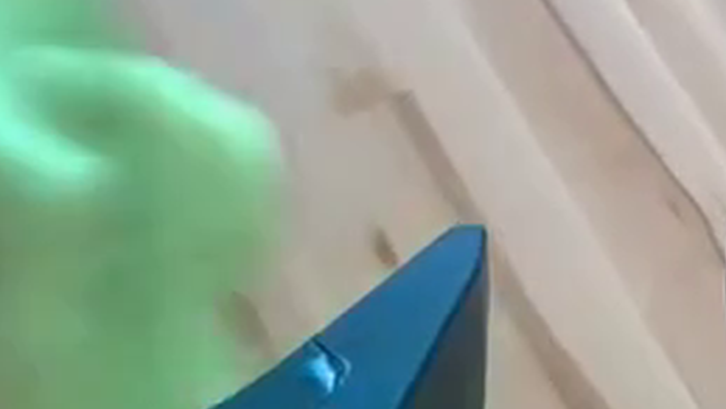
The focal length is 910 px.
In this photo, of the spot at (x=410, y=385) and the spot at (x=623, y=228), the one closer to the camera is the spot at (x=410, y=385).
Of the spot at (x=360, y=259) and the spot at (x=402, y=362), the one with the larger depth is the spot at (x=360, y=259).
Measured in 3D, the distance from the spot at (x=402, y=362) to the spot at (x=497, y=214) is 36.6 centimetres.
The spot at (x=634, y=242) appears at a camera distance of 43.1 centimetres.
